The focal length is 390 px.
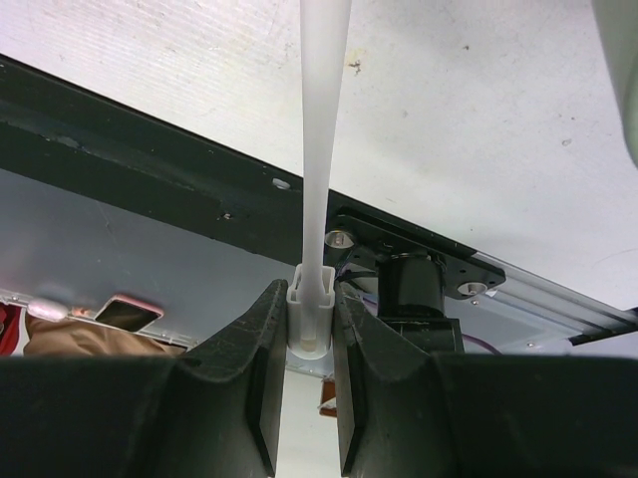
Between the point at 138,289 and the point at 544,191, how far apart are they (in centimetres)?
50.8

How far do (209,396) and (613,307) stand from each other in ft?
1.729

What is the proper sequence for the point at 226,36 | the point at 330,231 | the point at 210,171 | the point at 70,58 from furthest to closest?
the point at 330,231 > the point at 210,171 > the point at 70,58 > the point at 226,36

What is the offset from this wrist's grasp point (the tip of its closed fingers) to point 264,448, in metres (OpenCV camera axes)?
(-0.006, 0.019, -0.080)

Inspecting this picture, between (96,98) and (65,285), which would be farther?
(65,285)

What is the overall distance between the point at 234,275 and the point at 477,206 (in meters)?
0.289

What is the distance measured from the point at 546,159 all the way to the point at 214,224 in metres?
0.287

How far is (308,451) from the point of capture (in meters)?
0.831

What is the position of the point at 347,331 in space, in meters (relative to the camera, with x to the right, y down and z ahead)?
(0.007, 0.022, 0.093)

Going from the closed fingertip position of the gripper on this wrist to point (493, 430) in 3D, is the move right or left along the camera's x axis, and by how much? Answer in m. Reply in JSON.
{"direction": "right", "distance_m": 0.016}

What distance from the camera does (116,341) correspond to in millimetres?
796

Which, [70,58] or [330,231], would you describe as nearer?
[70,58]

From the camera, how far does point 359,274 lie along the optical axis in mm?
418

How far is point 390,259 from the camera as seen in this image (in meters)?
0.372

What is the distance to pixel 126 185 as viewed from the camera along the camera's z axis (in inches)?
13.68

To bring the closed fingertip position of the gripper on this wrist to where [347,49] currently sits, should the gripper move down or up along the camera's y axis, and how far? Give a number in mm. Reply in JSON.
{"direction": "up", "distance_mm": 124}

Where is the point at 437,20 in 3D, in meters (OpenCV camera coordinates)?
(0.062, -0.112, 0.200)

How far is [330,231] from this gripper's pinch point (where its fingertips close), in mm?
206

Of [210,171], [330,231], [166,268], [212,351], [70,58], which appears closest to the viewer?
[212,351]

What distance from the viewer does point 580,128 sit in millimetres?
244

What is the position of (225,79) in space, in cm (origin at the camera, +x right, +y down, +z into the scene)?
(-5.7, -9.9, 24.5)

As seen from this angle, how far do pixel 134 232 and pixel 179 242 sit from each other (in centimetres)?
4.9

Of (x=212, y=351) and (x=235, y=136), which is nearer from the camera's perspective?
(x=212, y=351)

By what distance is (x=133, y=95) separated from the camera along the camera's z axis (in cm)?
26.4

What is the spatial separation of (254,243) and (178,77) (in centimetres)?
19.5

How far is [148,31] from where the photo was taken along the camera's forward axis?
0.223m

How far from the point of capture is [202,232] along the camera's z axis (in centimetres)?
40.0
